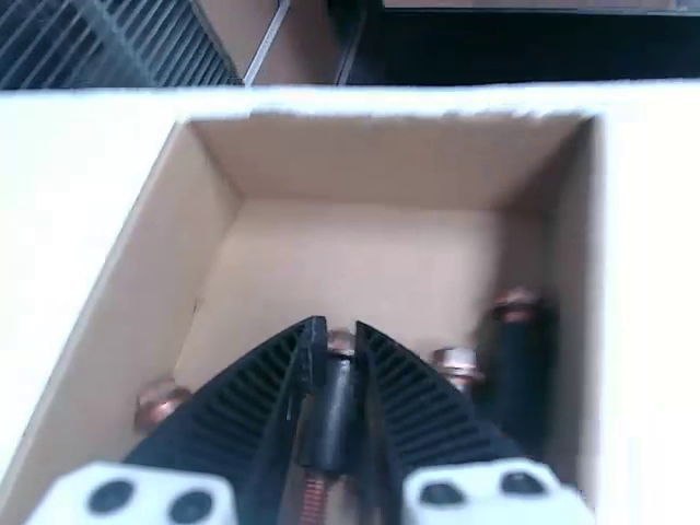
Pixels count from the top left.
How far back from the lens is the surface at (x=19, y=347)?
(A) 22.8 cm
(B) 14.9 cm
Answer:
(A)
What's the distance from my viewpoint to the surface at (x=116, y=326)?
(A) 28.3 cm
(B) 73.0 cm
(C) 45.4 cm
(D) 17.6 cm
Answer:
(D)
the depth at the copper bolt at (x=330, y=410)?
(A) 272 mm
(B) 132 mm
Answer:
(B)
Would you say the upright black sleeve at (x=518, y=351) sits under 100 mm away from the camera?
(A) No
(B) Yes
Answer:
(A)
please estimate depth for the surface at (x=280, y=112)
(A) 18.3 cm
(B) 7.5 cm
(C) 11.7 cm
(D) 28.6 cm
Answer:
(A)
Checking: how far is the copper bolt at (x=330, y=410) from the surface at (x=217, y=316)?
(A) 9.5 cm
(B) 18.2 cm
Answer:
(A)
